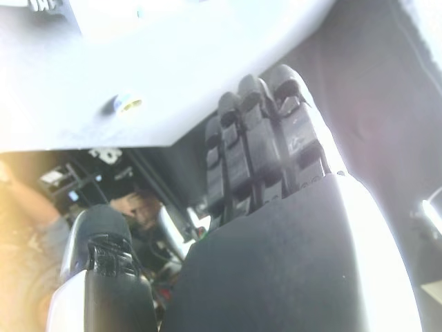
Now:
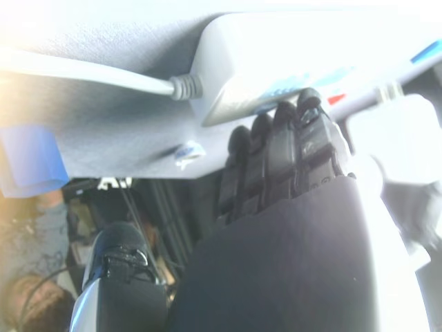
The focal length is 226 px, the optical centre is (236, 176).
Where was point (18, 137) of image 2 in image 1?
out of view
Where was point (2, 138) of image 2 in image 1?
out of view
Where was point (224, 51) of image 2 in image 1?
out of view
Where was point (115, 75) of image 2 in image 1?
out of view
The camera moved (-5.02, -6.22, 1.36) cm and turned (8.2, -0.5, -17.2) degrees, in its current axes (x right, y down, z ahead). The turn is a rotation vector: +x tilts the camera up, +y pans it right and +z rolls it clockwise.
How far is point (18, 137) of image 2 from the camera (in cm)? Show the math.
Match in image 1: out of view, so can't triangulate
Depth ~ 12.1 cm
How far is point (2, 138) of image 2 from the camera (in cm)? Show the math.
Match in image 1: out of view, so can't triangulate
Depth ~ 11.6 cm
